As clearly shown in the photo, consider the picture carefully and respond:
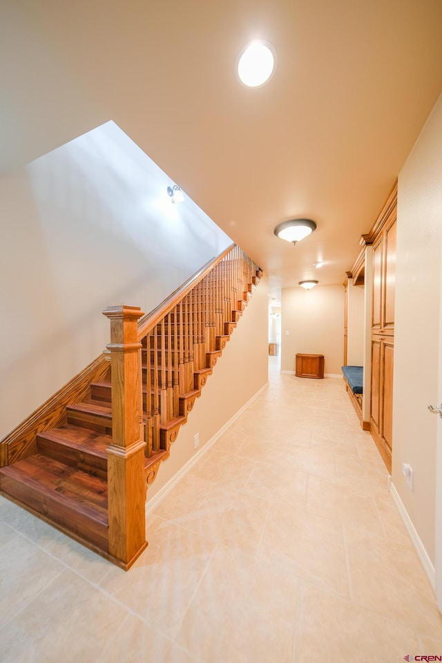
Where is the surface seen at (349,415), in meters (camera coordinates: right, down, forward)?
(1.95, 1.28, 3.47)

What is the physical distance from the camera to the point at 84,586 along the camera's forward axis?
117cm

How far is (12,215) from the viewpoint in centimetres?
191

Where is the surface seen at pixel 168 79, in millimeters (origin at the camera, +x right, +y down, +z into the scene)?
(-248, -1200, 1082)

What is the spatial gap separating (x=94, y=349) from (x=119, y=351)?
1584 mm

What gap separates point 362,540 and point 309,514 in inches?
13.0

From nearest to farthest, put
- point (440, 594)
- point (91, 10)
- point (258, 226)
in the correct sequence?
point (91, 10), point (440, 594), point (258, 226)

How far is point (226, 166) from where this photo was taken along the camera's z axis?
1663mm

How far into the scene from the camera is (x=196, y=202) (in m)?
2.23

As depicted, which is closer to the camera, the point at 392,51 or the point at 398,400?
the point at 392,51

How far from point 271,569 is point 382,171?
8.92 feet

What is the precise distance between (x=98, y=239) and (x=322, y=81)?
7.85 feet

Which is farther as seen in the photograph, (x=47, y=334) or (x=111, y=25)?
(x=47, y=334)

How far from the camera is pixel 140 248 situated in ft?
10.1

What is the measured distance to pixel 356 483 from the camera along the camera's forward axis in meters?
1.96

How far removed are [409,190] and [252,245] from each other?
1.89 meters

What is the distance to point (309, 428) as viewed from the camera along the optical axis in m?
3.03

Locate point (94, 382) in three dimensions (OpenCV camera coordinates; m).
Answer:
(-1.40, 0.56, 2.52)

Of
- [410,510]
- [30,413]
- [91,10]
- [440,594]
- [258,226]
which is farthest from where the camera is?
[258,226]

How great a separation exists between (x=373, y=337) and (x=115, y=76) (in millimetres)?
3092

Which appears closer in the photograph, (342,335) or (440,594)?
(440,594)

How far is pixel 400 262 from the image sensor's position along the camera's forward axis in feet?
5.60

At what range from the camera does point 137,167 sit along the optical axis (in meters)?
3.08
